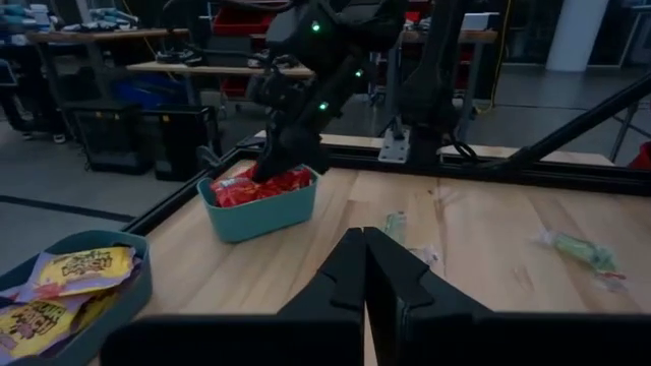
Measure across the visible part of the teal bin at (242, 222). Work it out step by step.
True span ~ 13.8 cm
Edges: (208, 211), (313, 205)
Span in the image = sqrt((313 - 208)**2 + (211 - 205)**2) = 105 px
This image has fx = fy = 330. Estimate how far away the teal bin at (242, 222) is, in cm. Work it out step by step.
Depth = focal length * true span / span in the image = 330 * 13.8 / 105 = 43.4 cm
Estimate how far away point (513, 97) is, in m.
4.333
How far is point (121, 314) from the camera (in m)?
0.302
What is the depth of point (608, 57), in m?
4.661
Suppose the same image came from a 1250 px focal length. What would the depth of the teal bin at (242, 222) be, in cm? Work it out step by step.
Depth = focal length * true span / span in the image = 1250 * 13.8 / 105 = 164.3 cm
